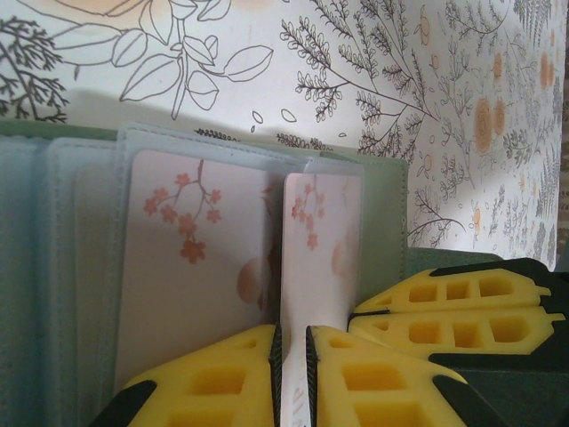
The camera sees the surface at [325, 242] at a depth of 118 millimetres.
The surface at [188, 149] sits 80 millimetres from the camera.
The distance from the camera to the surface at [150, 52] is 81 millimetres.
